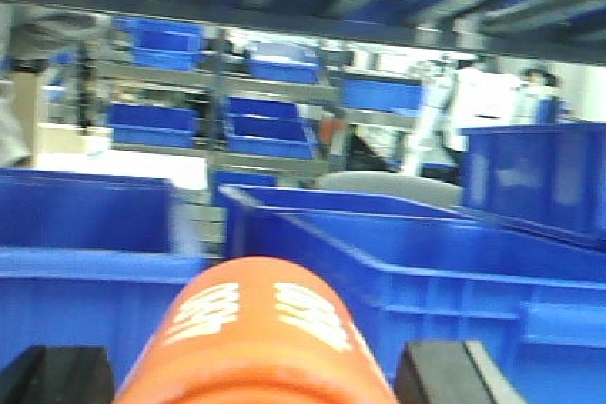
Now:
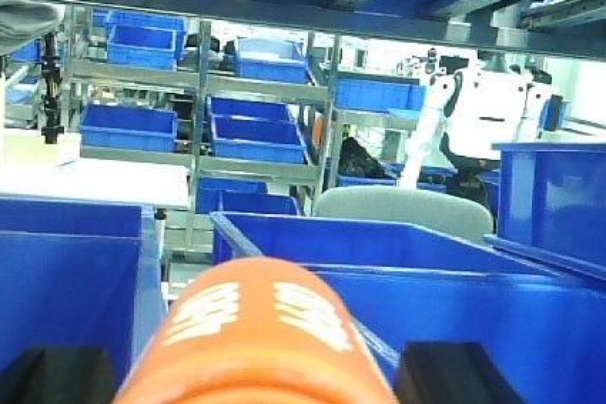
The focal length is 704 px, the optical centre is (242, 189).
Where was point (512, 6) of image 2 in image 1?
[472, 14]
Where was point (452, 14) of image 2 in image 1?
[423, 22]
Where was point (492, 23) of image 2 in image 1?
[454, 29]
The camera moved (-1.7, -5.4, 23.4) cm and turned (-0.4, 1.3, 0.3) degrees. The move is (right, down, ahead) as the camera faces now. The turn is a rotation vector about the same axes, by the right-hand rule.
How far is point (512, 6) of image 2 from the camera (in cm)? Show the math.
Match in image 1: (472, 14)
Lens distortion: small
With the camera's turn undone = (472, 14) rotated by (0.4, -1.3, -0.3) degrees = (454, 9)
Shift in x = 454 - 512 = -58 px
Pixels from centre = 454 - 242 = 212 px
Depth = (focal length * move right - pixels from centre * move ahead) / shift = (704 * (-1.7) - 212 * 23.4) / (-58) = (-1196.8 - 4960.8) / (-58) = -6157.6 / (-58) = 106.2 cm
